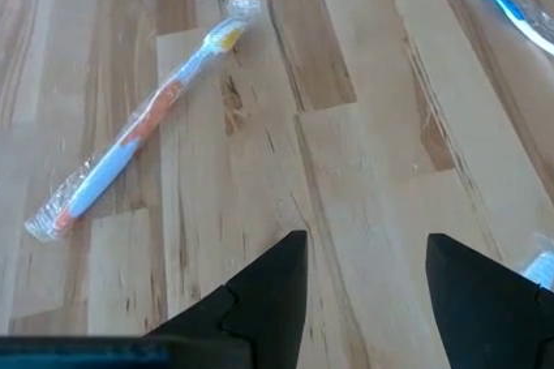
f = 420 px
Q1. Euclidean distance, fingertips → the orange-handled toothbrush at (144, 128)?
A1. Distance is 21.7 cm.

